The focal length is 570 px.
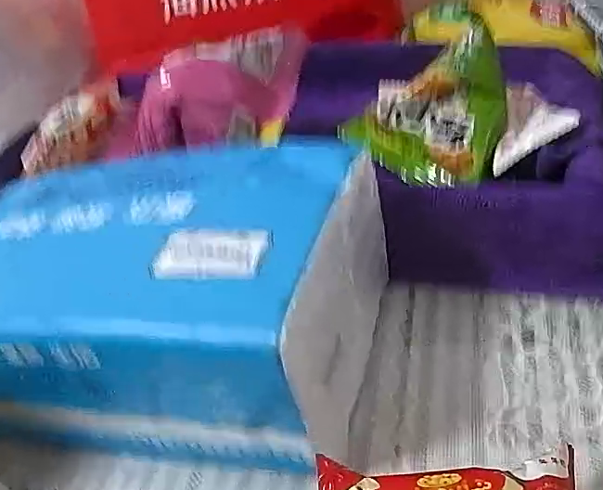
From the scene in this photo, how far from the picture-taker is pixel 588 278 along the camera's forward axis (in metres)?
0.172

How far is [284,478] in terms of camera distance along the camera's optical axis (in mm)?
144

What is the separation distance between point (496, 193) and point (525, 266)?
0.089 ft

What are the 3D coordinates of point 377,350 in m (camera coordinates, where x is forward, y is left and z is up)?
(0.176, -0.024, -0.033)

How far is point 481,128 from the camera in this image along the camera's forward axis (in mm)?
225

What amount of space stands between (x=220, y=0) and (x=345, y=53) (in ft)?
0.335

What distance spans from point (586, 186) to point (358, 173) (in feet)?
0.248

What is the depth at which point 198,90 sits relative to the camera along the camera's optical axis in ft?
0.819

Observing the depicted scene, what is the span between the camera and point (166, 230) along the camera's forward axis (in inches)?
5.67

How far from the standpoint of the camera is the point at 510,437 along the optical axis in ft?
0.452

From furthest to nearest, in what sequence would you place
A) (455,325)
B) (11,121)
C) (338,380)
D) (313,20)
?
(11,121) > (313,20) > (455,325) > (338,380)

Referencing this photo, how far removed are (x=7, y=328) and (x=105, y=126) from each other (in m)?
0.183

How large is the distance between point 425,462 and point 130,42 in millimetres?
396

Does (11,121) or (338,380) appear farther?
(11,121)

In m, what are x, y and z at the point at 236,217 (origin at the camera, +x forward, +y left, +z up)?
(0.141, 0.016, 0.007)

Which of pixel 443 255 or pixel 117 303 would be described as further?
pixel 443 255

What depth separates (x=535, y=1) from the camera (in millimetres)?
389

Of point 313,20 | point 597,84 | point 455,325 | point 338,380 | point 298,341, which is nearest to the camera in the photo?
point 298,341

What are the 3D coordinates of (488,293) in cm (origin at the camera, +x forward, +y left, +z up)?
(18.8, -6.4, -1.6)

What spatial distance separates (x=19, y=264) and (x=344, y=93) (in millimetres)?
254

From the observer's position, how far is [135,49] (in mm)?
421

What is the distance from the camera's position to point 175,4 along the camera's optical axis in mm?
392

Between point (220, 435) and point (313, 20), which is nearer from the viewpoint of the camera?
point (220, 435)
